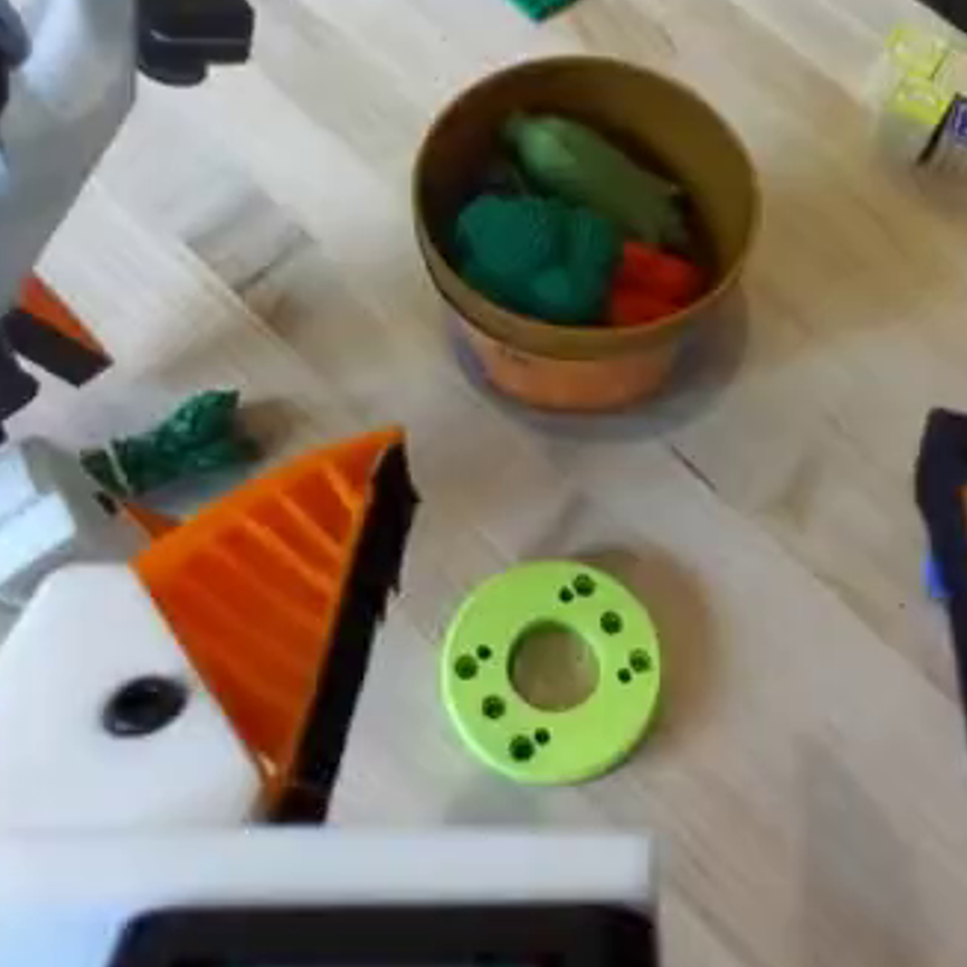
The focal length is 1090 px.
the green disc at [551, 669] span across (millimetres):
89
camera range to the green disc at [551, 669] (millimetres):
457
